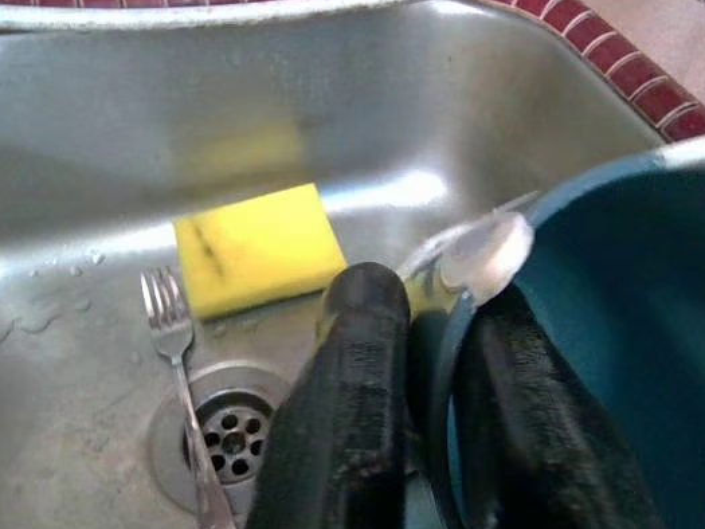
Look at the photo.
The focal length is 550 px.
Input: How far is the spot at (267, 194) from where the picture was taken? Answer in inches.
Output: 13.9 inches
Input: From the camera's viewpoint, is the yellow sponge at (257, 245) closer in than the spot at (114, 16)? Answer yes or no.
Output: No
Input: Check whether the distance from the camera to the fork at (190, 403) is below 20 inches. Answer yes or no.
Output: Yes
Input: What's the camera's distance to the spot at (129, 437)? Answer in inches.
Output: 11.3 inches
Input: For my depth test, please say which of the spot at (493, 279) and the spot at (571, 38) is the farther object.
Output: The spot at (571, 38)
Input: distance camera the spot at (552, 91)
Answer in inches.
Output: 10.3 inches
